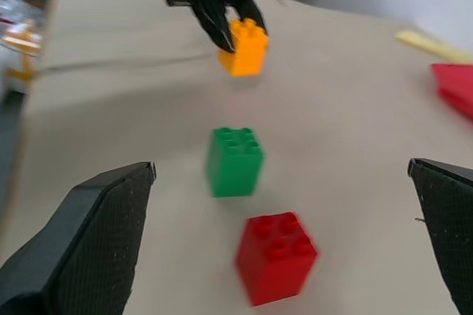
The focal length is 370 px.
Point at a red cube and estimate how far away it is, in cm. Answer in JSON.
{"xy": [277, 253], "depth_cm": 18.7}
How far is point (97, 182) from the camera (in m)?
0.077
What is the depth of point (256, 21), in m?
0.368
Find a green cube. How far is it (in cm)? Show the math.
Pixel: (236, 157)
Opposite edges: (235, 130), (235, 196)
Apparent size = 196 - 130 = 66 px
Real size ≈ 4.7 cm
Distance from the camera = focal length × real size / apparent size = 370 × 4.7 / 66 = 26.3 cm
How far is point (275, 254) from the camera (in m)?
0.187
